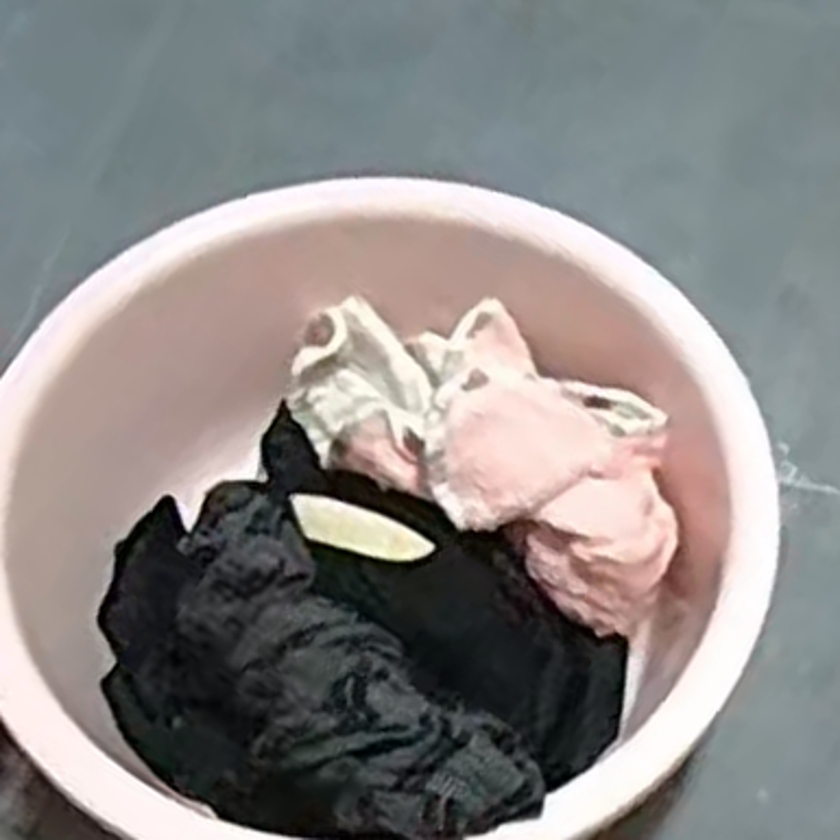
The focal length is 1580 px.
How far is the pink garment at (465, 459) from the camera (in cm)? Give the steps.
Edges: (310, 319), (676, 548)
Actual span ≈ 23.2 cm
Span in the image = √((676 − 310)² + (548 − 319)²) = 432 px
Distance = focal length × actual span ÷ span in the image = 1580 × 23.2 ÷ 432 = 84.9 cm
